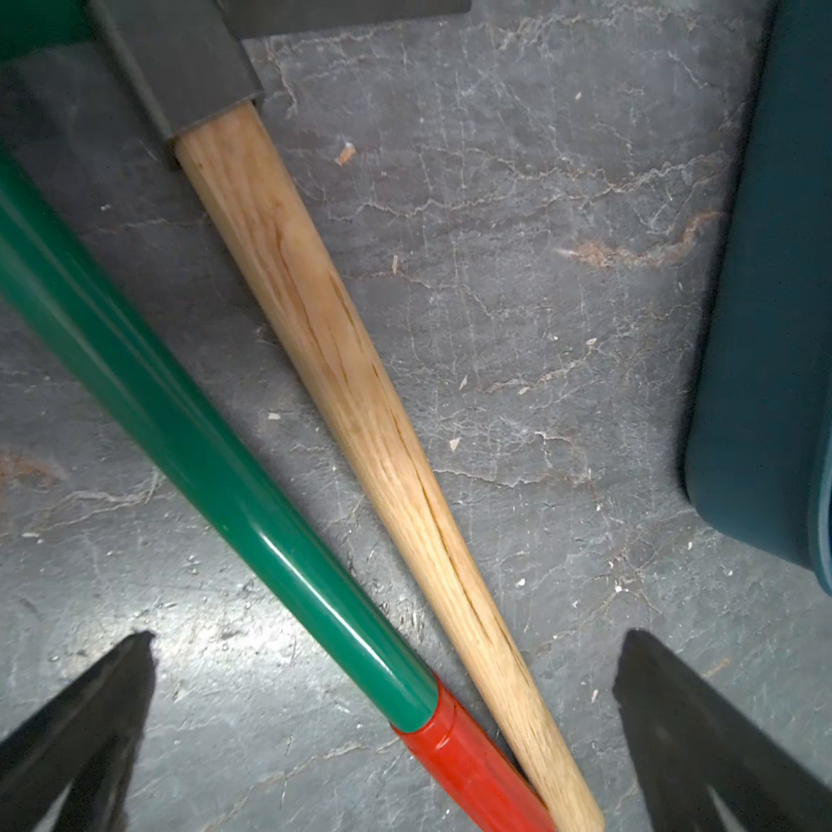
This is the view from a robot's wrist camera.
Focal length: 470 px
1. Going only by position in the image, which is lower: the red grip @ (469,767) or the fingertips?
In the image, the red grip @ (469,767) appears lower than the fingertips.
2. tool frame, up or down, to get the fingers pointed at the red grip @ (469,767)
It's down.
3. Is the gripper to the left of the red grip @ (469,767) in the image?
yes
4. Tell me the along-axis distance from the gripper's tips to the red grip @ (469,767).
About 0.039 m along the axis.
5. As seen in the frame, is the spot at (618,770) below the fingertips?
Yes.
